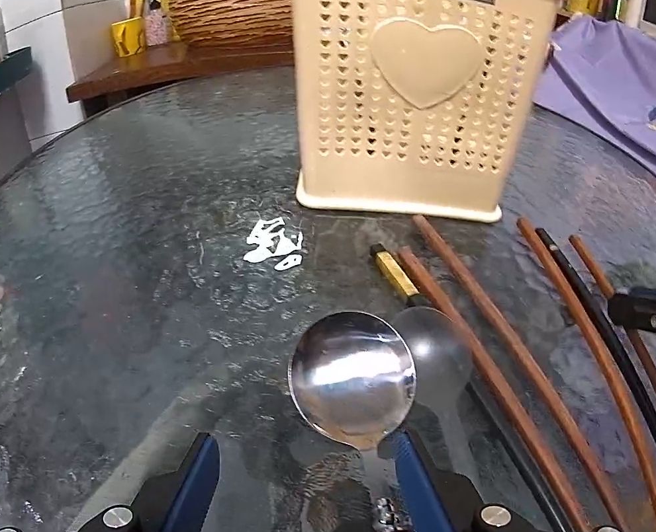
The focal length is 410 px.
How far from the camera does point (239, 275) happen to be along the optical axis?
202 millimetres

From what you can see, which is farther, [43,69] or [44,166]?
[43,69]

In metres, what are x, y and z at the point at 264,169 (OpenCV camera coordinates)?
(-0.046, -0.073, 0.295)

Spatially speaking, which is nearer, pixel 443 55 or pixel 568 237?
pixel 443 55

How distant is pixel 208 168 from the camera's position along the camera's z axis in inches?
11.72

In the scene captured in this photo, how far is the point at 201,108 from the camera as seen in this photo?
43.0 cm

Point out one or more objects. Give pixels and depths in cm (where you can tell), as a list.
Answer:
- cream holder [415, 87]: 19.6 cm
- glass desk [57, 298]
- clear spoon [435, 345]
- chopsticks [525, 357]: 15.9 cm

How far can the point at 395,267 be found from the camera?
0.656 ft

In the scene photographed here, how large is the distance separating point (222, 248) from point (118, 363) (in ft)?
0.286

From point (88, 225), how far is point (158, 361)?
14.0 centimetres

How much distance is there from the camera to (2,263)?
214mm

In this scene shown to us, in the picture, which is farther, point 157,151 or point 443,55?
point 157,151

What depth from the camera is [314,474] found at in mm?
125

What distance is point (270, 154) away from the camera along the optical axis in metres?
0.317

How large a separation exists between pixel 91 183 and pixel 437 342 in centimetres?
29.1

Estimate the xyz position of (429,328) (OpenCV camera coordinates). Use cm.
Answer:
(4.2, 2.5, 16.1)

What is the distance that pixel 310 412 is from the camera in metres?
0.131
